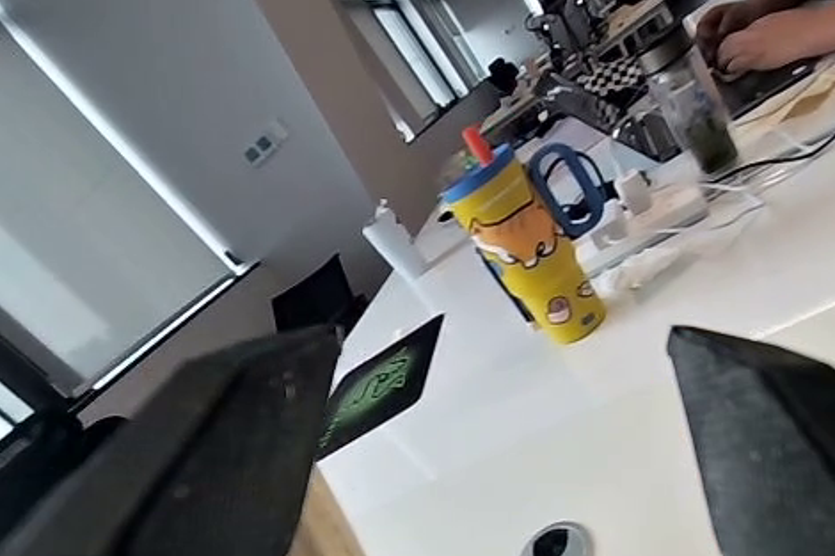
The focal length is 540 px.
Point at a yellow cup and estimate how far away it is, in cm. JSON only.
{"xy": [505, 210], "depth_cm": 52.0}
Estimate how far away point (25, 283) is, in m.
1.966
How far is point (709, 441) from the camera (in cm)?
8.7
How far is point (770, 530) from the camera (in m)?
0.071
